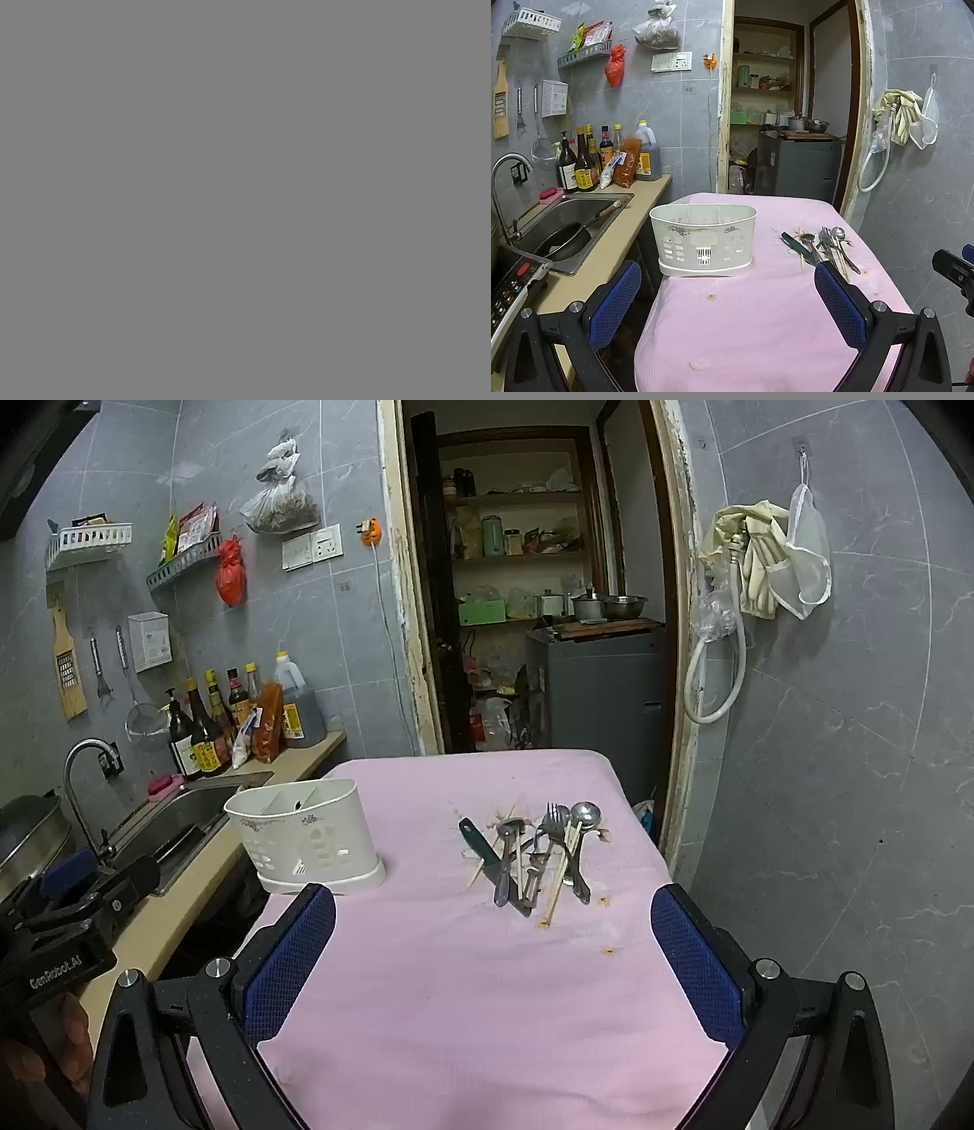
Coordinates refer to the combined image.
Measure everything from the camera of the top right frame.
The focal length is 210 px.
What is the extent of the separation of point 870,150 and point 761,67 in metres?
1.643

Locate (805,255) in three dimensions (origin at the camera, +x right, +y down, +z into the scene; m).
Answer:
(0.167, 0.136, 0.438)

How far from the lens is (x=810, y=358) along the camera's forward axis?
0.211 metres

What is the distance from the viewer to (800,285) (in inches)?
13.93

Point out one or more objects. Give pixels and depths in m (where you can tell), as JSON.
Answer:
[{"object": "white plastic utensil holder", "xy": [703, 238], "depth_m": 0.337}, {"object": "tap", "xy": [493, 184]}, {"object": "tiled wall", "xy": [934, 171]}, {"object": "induction cooker", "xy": [503, 299]}, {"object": "steel sink", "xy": [573, 218]}, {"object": "open doorway", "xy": [792, 104], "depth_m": 2.010}]

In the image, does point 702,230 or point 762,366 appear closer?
point 762,366

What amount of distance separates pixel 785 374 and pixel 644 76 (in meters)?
1.020

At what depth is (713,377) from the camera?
0.622 feet

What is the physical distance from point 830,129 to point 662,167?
132.4 cm

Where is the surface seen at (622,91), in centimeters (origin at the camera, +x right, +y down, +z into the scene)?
(-47.6, -46.7, 73.6)

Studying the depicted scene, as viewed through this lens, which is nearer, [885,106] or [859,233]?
[885,106]

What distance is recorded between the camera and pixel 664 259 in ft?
1.198

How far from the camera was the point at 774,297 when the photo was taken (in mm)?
331

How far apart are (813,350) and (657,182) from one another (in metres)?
0.778

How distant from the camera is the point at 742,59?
1852 mm

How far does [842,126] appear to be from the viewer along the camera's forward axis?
51.10 inches

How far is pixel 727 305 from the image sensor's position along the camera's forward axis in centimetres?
31.3

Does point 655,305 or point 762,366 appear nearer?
point 762,366
